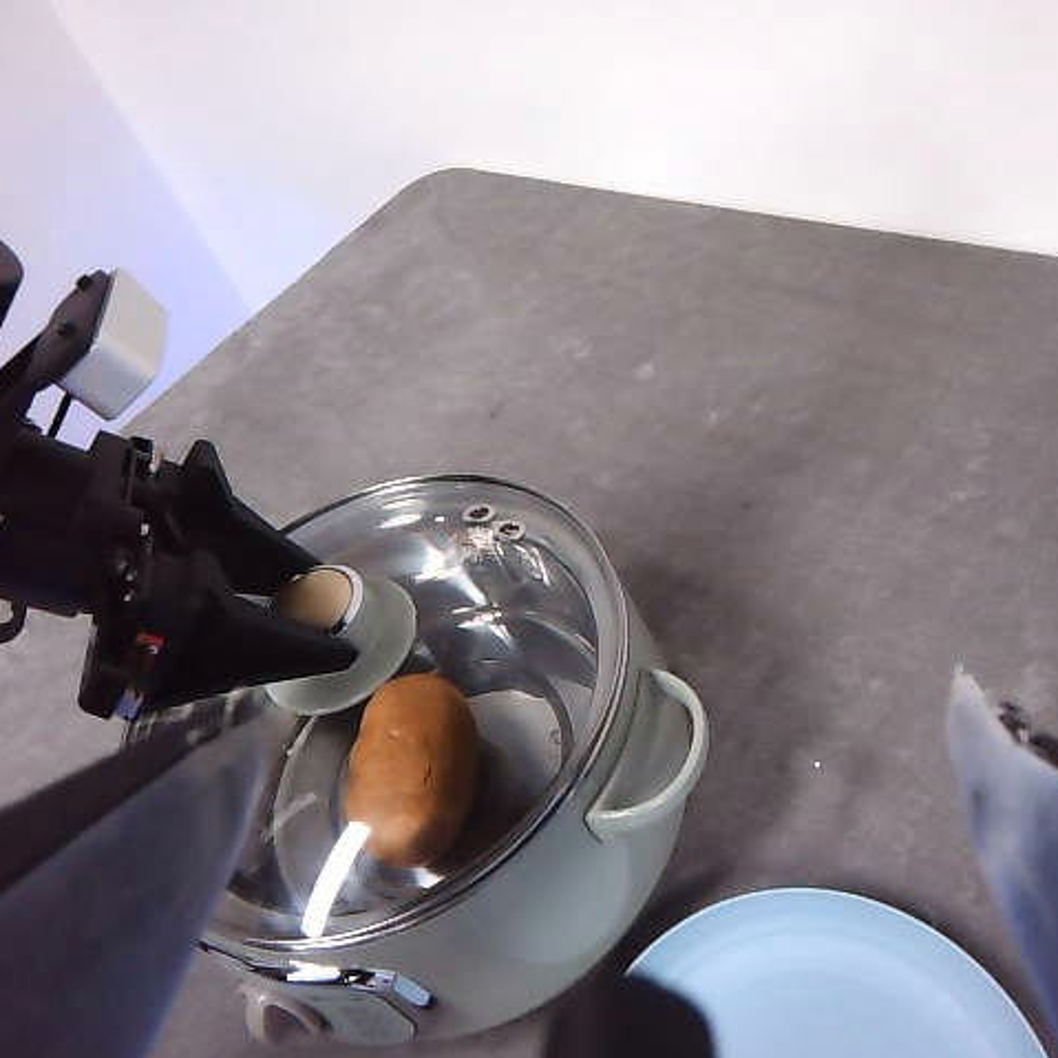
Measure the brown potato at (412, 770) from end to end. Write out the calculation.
Physical size ~ 8.7 cm
Opposite edges: (402, 865), (423, 674)
Size in the image = sqrt((423 - 402)**2 + (865 - 674)**2) = 192 px
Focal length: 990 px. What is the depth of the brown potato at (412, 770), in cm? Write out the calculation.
Depth = focal length * physical size / size in the image = 990 * 8.7 / 192 = 44.9 cm
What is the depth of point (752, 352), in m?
0.726
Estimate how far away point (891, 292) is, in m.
0.726
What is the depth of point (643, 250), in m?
0.849
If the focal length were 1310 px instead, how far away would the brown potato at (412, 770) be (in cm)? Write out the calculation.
Depth = focal length * physical size / size in the image = 1310 * 8.7 / 192 = 59.4 cm
